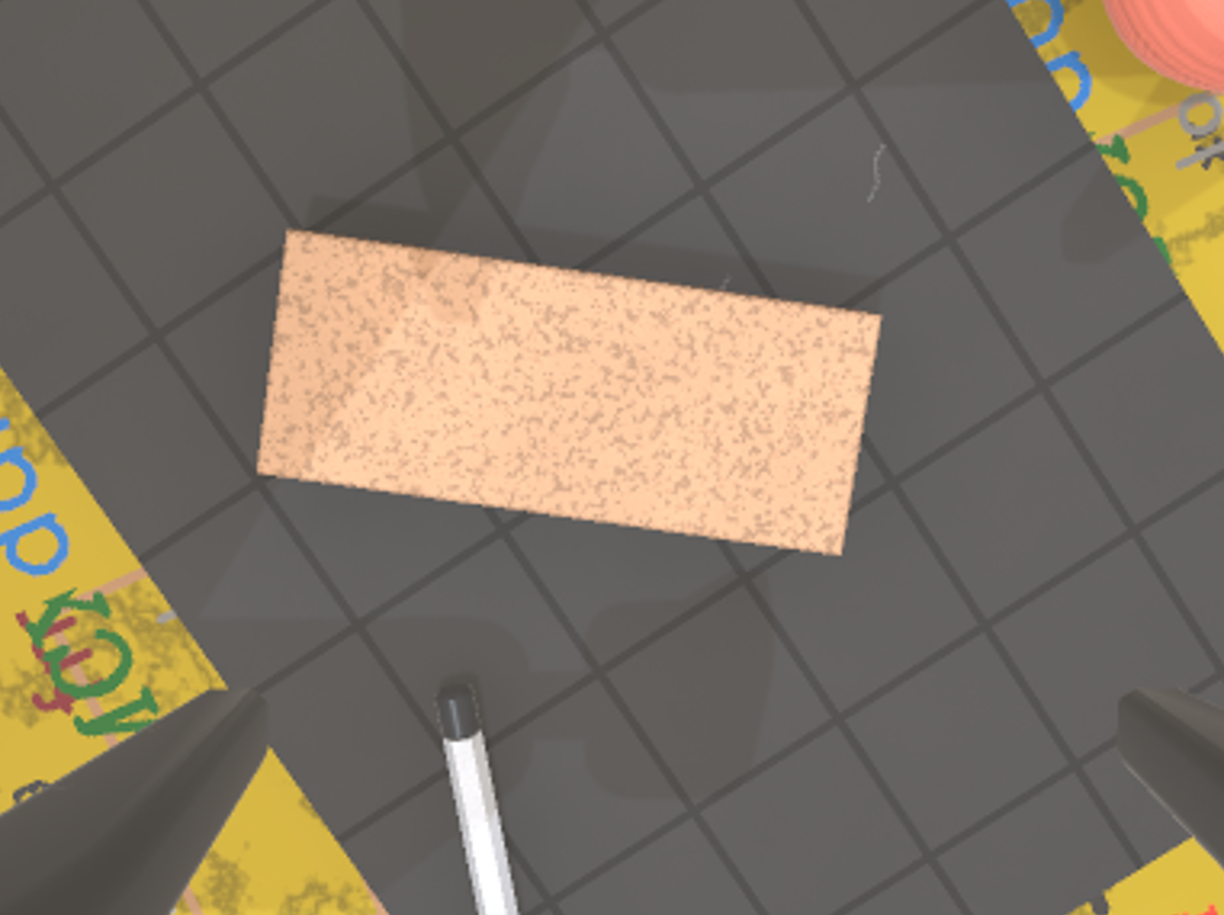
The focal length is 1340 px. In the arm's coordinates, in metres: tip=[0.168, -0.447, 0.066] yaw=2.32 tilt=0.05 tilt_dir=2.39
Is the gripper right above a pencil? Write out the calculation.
Pencil: at (493, 887)
Where the gripper would land: (622, 512)
Error right in the picture ~ -0.030 m
Error up in the picture ~ -0.091 m
Picture right, in the arm's axes = (cos(yaw), sin(yaw)) = (cos(2.32), sin(2.32)) = (-0.681, 0.732)
Picture up, in the arm's axes = (-sin(yaw), cos(yaw)) = (-0.732, -0.681)
Move = error right * picture right + error up * picture up = -0.030 * (-0.681, 0.732) + (-0.091) * (-0.732, -0.681) = (0.087, 0.040) m
Target = tip + move = (0.168, -0.447) + (0.087, 0.040) = (0.255, -0.407) m
Distance to move = sqrt(0.087**2 + 0.040**2) = 0.096 m
Lined up (within 0.02 m)? 0.096 >= 0.02, so no
